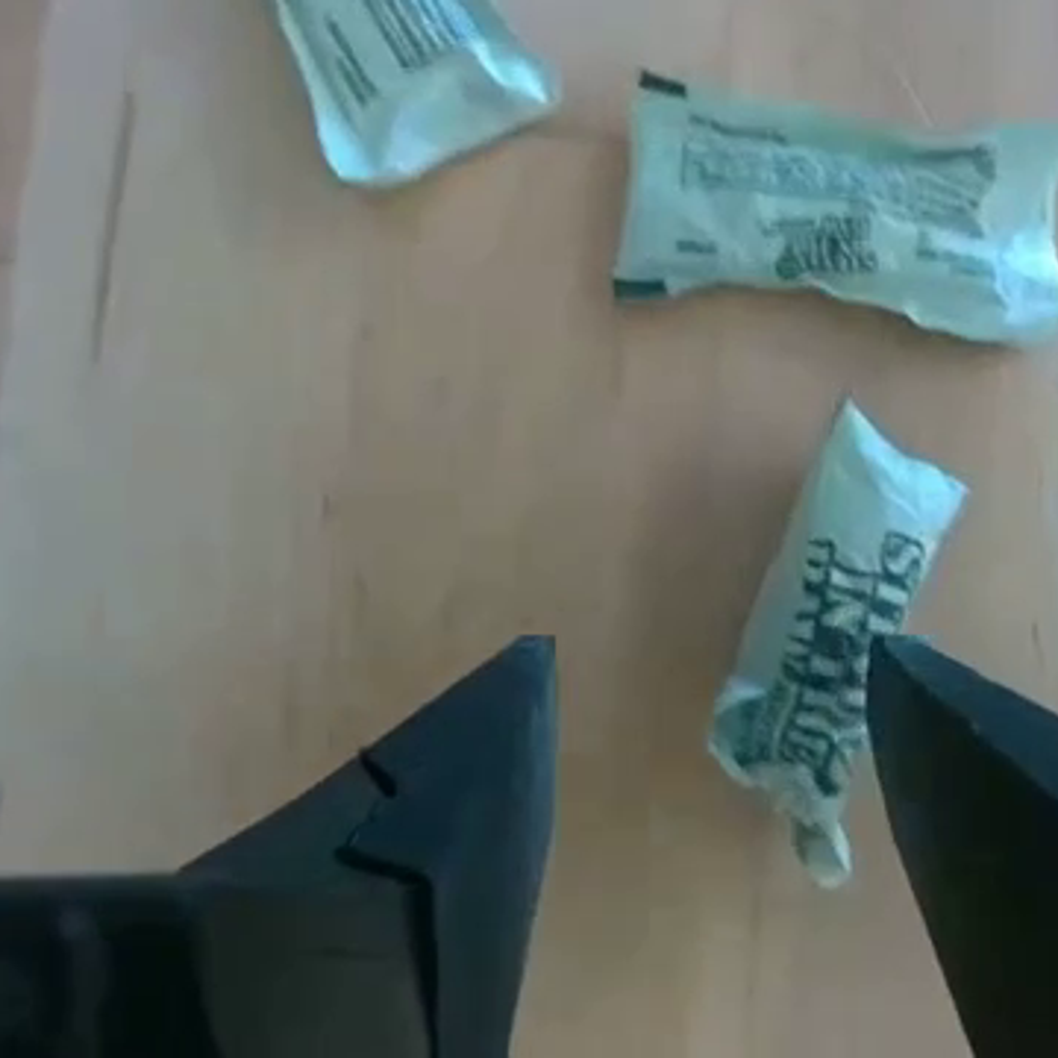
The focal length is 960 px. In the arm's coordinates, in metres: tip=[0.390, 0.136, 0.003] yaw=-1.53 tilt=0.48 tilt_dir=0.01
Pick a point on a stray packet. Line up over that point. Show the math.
Stray packet: pixel (789, 195)
Spot straight below the gripper: (730, 688)
Gap right in the image ≈ 0.007 m
Gap up in the image ≈ 0.061 m
Image right, in the arm's axes = (cos(yaw), sin(yaw)) = (cos(-1.53), sin(-1.53)) = (0.041, -0.999)
Image up, in the arm's axes = (-sin(yaw), cos(yaw)) = (0.999, 0.041)
Move = gap right × image right + gap up × image up = 0.007 × (0.041, -0.999) + 0.061 × (0.999, 0.041) = (0.061, -0.004) m
Target = tip + move = (0.390, 0.136) + (0.061, -0.004) = (0.451, 0.132) m
Length of the move = √(0.061² + (-0.004)²) = 0.061 m
Already lined up (within 0.02 m)? 0.061 ≥ 0.02, so no
